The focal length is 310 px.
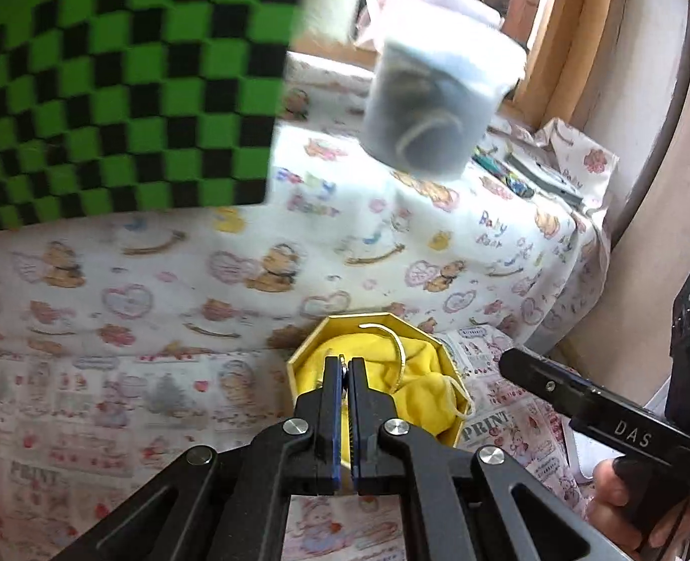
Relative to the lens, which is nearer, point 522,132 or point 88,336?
point 88,336

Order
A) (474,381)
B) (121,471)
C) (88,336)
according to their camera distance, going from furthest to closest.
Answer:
(474,381) → (88,336) → (121,471)

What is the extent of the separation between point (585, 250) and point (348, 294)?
27.1cm

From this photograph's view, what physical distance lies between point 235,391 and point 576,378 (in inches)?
8.36

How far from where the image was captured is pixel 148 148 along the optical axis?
8.5 centimetres

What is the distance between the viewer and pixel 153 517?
1.65 inches

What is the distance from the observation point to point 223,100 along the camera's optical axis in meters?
0.083

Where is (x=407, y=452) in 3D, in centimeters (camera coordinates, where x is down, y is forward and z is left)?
(4.3, 6.8, -1.6)

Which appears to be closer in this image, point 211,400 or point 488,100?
point 488,100

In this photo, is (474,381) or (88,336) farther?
(474,381)

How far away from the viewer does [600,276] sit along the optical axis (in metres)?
0.282

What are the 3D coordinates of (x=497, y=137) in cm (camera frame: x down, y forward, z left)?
(-15.3, 27.5, -16.2)

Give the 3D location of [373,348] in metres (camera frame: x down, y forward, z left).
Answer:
(0.050, 0.223, -0.021)

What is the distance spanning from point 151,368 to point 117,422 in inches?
1.97

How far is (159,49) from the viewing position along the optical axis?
61 millimetres

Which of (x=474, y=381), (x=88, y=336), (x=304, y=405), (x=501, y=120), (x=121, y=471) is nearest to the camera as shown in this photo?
(x=304, y=405)

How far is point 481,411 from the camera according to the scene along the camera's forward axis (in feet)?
0.737

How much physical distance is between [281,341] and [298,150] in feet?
0.457

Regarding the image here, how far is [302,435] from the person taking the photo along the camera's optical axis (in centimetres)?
7.3

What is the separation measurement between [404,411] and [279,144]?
7.42 inches

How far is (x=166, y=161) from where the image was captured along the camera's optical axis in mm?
91

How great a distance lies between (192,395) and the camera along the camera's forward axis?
0.186m

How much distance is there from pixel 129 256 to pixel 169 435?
118 millimetres
